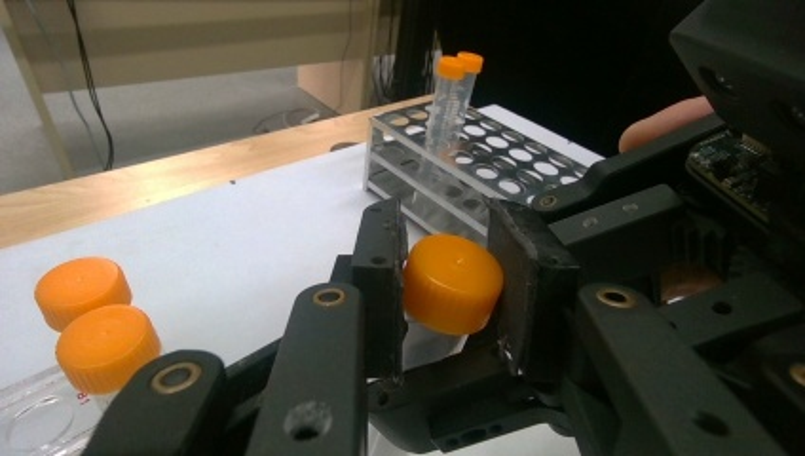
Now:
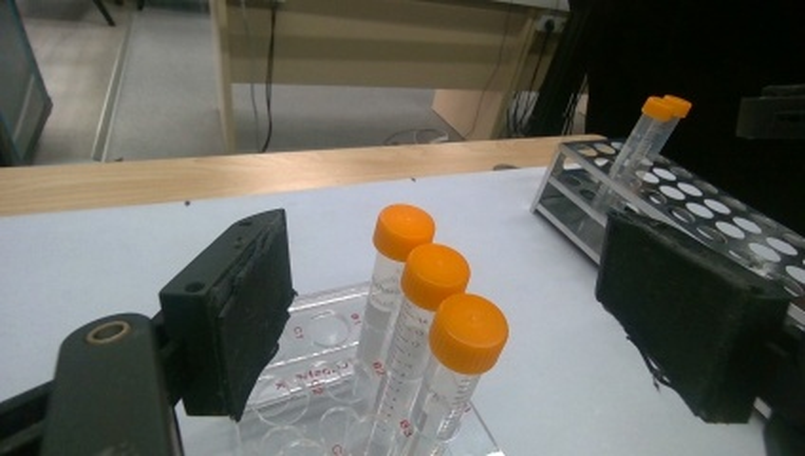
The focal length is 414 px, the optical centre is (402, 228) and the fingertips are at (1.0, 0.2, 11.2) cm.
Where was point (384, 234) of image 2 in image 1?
[43, 306]
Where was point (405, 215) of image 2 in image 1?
[76, 276]
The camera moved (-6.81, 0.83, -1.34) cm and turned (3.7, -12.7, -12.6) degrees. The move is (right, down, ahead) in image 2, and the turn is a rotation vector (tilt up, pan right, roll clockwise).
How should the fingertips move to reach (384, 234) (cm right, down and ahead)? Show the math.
Match in image 1: (43, 306)
Lens distortion: small
Corrected for the turn = (43, 306) rotated by (-3.7, 12.7, 12.6) degrees = (168, 260)
Parallax in x = 168 - 384 = -216 px
Pixels from centre = 168 - 402 = -234 px
Depth = (focal length * move right - pixels from centre * move ahead) / parallax = (414 * (-6.81) - (-234) * (-1.34)) / (-216) = (-2819.34 - 313.56) / (-216) = -3132.9 / (-216) = 14.5 cm
Right of the camera = (x - centre x) * depth / focal length = (384 - 402) * 14.5 / 414 = -0.6 cm
Down from the camera = (y - centre y) * depth / focal length = (234 - 228) * 14.5 / 414 = 0.2 cm
Offset = (right, down, depth) - fingertips = (-0.6, 0.2, 14.5) - (1.0, 0.2, 11.2) = (-1.6, 0.0, 3.3) cm
Between the fingers? no
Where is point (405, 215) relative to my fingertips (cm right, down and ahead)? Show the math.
Match in image 1: (76, 276)
Lens distortion: small
Corrected for the turn = (76, 276) rotated by (-3.7, 12.7, 12.6) degrees = (198, 241)
Parallax in x = 198 - 405 = -207 px
Pixels from centre = 198 - 402 = -204 px
Depth = (focal length * move right - pixels from centre * move ahead) / parallax = (414 * (-6.81) - (-204) * (-1.34)) / (-207) = (-2819.34 - 273.36) / (-207) = -3092.7 / (-207) = 14.9 cm
Right of the camera = (x - centre x) * depth / focal length = (405 - 402) * 14.9 / 414 = 0.1 cm
Down from the camera = (y - centre y) * depth / focal length = (215 - 228) * 14.9 / 414 = -0.5 cm
Offset = (right, down, depth) - fingertips = (0.1, -0.5, 14.9) - (1.0, 0.2, 11.2) = (-0.9, -0.7, 3.7) cm
Between the fingers? no
